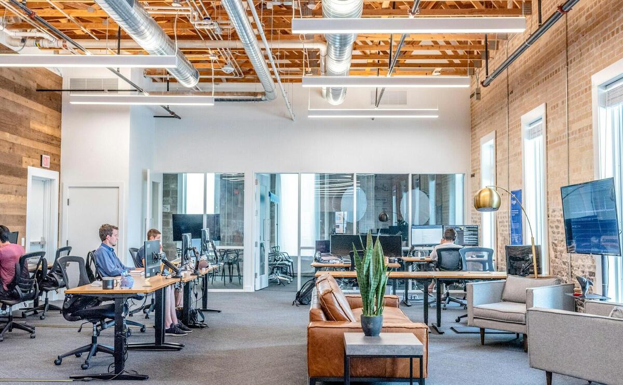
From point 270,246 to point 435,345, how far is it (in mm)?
6137

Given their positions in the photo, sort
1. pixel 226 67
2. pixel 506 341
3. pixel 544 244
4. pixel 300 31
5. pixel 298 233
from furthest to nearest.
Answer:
pixel 298 233, pixel 226 67, pixel 544 244, pixel 506 341, pixel 300 31

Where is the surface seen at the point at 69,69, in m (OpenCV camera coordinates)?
(-4.33, -2.20, 9.99)

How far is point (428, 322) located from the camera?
7020 millimetres

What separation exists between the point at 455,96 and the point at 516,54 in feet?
12.8

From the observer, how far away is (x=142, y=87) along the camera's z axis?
1070cm

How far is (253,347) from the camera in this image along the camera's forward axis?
5945mm

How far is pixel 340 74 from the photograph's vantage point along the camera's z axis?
27.8 ft

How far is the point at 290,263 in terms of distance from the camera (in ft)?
39.1

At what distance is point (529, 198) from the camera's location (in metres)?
8.15

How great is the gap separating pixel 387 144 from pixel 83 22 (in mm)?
5940

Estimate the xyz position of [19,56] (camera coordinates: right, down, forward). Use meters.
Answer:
(-3.41, -1.59, 6.52)

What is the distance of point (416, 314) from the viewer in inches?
326

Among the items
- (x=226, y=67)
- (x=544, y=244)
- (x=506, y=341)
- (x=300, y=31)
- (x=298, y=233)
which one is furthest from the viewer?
(x=298, y=233)

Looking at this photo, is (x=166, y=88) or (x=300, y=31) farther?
(x=166, y=88)

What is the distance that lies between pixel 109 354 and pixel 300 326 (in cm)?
255

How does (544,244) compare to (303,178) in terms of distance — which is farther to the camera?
(303,178)

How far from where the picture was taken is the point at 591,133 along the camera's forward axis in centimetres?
601

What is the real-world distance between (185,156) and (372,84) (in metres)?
5.09

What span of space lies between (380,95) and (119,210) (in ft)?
16.9

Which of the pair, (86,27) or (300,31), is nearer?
(300,31)

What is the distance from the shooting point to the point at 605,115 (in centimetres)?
589

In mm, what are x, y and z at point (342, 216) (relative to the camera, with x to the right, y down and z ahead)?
(638, 485, 11320)
